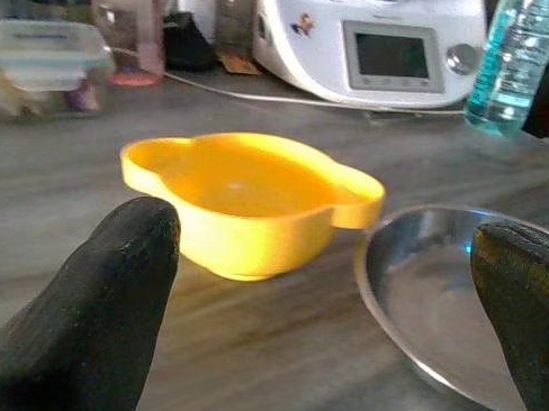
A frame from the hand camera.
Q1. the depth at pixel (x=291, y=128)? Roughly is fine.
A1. Pixel (x=291, y=128) sits 19 inches from the camera.

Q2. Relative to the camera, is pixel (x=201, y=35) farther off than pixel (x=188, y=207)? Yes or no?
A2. Yes

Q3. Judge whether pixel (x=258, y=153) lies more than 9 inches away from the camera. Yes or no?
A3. Yes

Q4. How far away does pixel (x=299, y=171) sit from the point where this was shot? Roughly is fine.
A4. The scene depth at pixel (x=299, y=171) is 11 inches.

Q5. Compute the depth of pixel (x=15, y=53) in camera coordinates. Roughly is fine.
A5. In camera coordinates, pixel (x=15, y=53) has a depth of 15 inches.

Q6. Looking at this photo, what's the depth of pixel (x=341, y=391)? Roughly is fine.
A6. Pixel (x=341, y=391) appears at a camera distance of 8 inches.

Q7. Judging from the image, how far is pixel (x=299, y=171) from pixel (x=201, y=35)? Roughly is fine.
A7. Pixel (x=299, y=171) and pixel (x=201, y=35) sit about 16 inches from each other.

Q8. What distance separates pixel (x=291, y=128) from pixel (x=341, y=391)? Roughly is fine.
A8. Pixel (x=341, y=391) lies at a distance from pixel (x=291, y=128) of about 13 inches.

